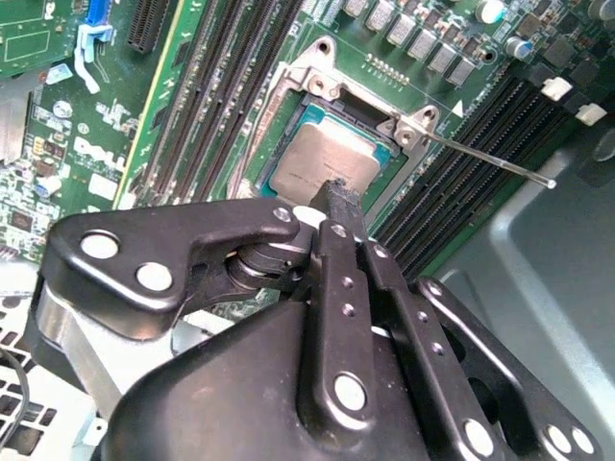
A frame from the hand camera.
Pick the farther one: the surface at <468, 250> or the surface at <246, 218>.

From the camera's viewpoint, the farther of the surface at <468, 250> and the surface at <246, 218> is the surface at <468, 250>.

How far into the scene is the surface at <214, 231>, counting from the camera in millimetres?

The scene depth at the surface at <214, 231> is 90 mm.

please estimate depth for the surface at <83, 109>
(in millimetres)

Measured from the camera, the surface at <83, 109> is 175 mm away.

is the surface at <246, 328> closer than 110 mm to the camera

Yes.

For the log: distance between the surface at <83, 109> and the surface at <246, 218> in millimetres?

A string stretched from the surface at <83, 109> to the surface at <246, 218> would measure 126 mm.

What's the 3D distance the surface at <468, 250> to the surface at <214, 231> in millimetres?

The straight-line distance between the surface at <468, 250> and the surface at <214, 231> is 161 mm.

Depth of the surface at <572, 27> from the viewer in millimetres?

The depth of the surface at <572, 27> is 151 mm.

